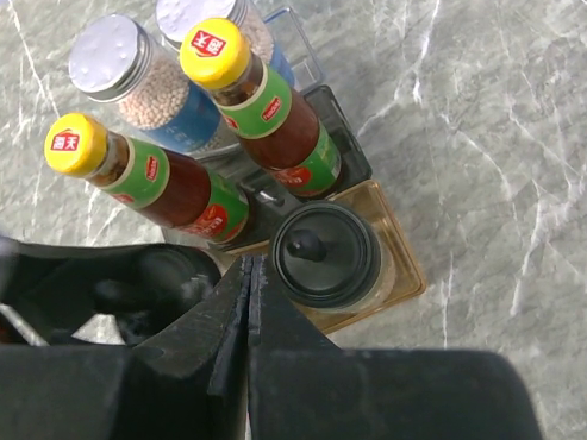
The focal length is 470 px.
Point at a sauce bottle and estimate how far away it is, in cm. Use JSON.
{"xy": [280, 130], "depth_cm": 27.2}
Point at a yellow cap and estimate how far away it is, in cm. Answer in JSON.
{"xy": [214, 55], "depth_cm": 21.8}
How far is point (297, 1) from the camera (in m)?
0.441
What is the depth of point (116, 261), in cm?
24.6
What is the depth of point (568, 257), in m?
0.315
